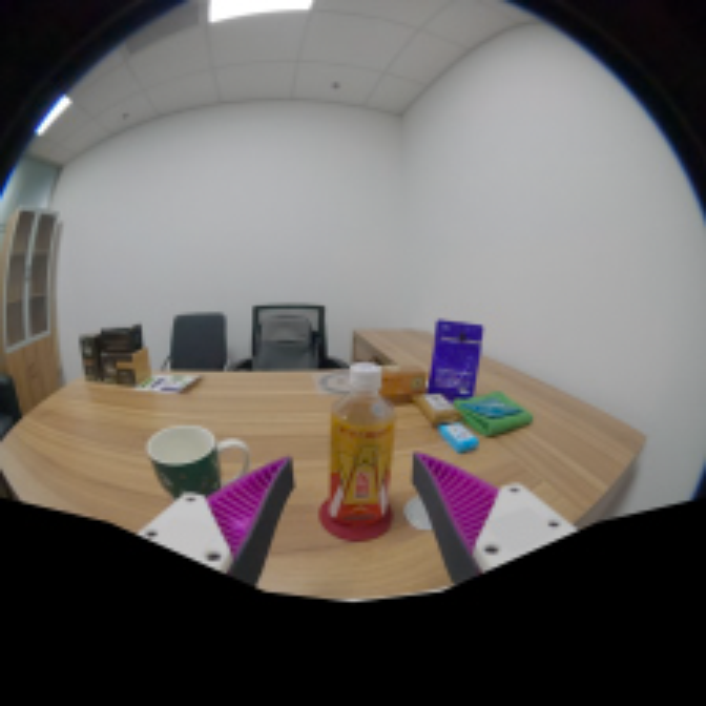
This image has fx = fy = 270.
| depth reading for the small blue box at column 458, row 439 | 428mm. |
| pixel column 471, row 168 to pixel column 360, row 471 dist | 1460mm. |
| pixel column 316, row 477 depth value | 358mm. |
